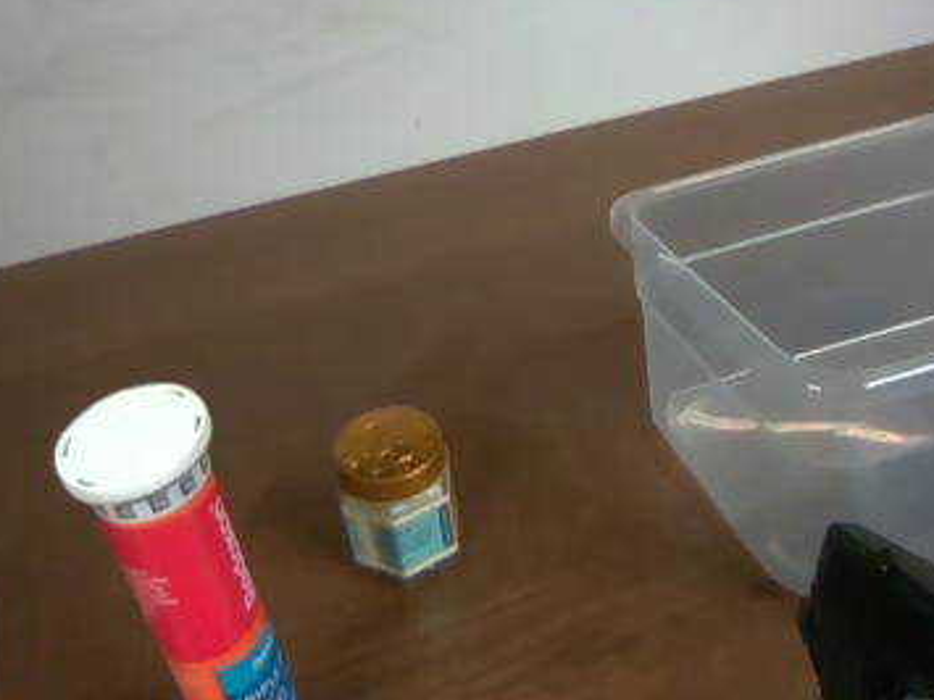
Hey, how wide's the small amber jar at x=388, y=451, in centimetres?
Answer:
3.6 centimetres.
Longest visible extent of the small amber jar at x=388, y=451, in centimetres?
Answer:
6.1 centimetres.
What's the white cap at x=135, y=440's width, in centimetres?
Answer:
3.2 centimetres.
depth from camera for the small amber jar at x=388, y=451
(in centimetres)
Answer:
29.1 centimetres.
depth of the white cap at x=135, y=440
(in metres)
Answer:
0.177 metres.
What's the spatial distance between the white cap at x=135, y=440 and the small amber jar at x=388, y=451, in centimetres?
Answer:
12.8 centimetres.
